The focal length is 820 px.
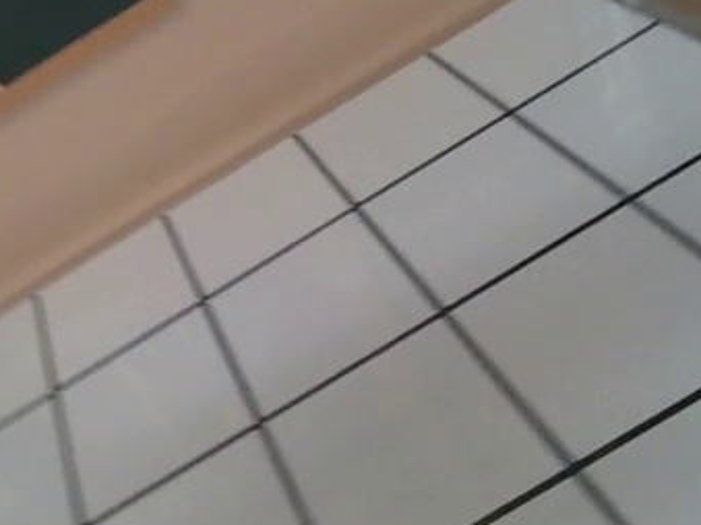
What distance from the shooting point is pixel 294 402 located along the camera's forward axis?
0.383 m

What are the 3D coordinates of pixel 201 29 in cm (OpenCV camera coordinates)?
(-9.4, -14.6, 51.1)

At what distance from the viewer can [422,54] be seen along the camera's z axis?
543 millimetres

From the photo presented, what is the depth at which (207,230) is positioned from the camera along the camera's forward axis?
497 mm

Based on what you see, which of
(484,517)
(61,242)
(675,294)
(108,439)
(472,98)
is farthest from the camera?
(61,242)

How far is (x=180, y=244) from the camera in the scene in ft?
1.629

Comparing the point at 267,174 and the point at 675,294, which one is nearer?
the point at 675,294

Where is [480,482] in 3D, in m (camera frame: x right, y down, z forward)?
(0.050, 0.086, 0.322)

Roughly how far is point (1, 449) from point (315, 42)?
0.322 metres

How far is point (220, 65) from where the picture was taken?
0.527 meters

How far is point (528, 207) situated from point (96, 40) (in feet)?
0.897

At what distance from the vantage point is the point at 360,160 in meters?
0.490

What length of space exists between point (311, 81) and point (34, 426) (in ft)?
0.941

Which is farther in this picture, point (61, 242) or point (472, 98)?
point (61, 242)

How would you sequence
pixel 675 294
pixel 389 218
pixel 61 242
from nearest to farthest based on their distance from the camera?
pixel 675 294, pixel 389 218, pixel 61 242

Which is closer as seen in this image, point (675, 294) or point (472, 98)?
point (675, 294)

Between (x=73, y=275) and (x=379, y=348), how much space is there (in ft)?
0.770

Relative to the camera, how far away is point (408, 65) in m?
0.541

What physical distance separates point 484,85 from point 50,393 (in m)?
0.310

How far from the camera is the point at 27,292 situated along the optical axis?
0.522m

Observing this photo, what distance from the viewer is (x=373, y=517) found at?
326 mm

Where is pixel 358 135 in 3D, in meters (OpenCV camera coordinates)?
(0.004, -0.077, 0.507)
